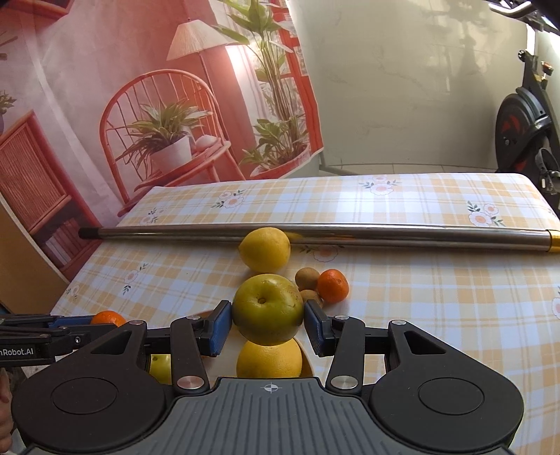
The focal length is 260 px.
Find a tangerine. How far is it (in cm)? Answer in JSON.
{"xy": [333, 288], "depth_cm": 25.6}
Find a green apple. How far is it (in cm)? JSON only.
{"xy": [267, 307], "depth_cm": 13.2}
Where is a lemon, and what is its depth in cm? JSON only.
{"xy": [280, 361], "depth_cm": 19.2}
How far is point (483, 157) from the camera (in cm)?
102.5
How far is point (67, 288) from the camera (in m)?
0.442
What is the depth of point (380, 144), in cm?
123.7
